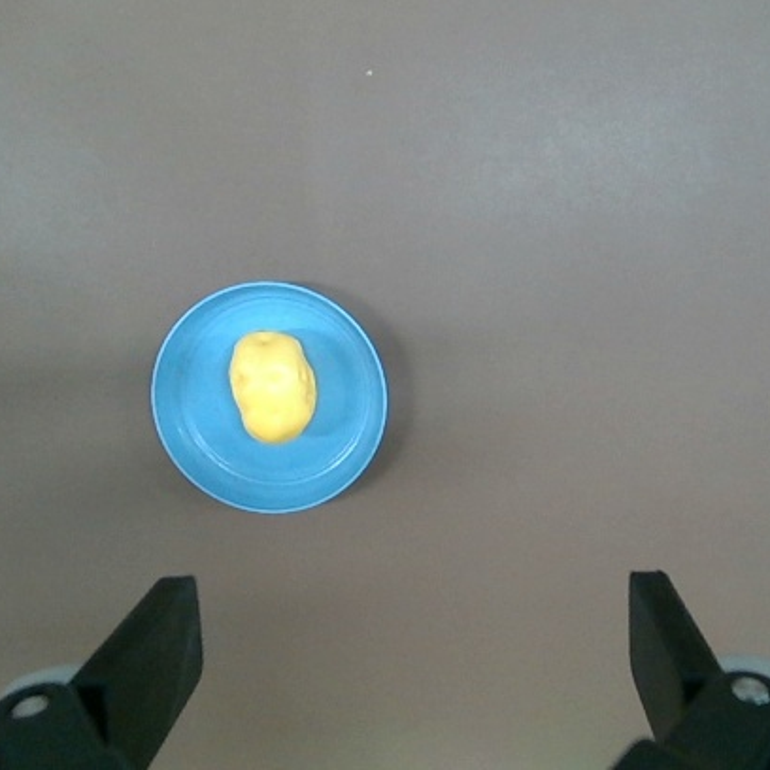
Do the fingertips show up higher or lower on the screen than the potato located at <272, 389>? lower
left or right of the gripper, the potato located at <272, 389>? left
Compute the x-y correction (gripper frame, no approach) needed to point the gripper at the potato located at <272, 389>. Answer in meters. left: 0.137, down: 0.044
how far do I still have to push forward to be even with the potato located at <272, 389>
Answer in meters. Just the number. 0.417
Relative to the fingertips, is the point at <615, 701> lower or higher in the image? lower
